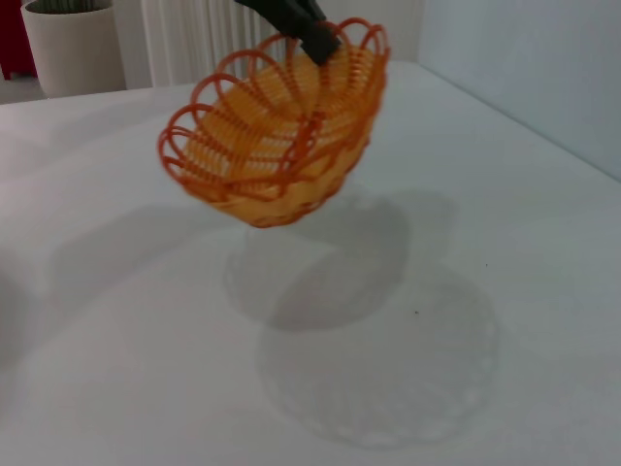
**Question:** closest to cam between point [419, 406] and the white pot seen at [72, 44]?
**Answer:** point [419, 406]

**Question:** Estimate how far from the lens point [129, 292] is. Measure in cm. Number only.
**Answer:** 39.1

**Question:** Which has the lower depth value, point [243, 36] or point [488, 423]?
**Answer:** point [488, 423]

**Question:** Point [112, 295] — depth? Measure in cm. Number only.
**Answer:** 38.9

